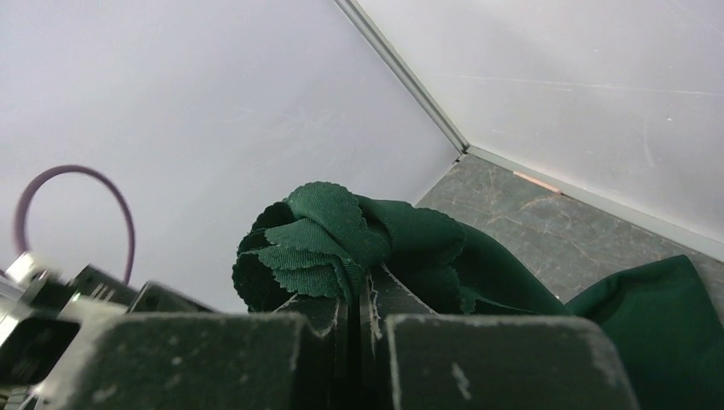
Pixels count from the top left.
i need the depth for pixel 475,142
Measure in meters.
0.931 m.
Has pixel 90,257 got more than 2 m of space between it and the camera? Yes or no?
No.
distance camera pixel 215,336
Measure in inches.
1.3 in.
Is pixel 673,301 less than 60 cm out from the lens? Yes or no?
Yes.
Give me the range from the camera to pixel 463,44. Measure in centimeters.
58.9 cm.
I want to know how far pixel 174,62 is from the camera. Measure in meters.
0.780 m.
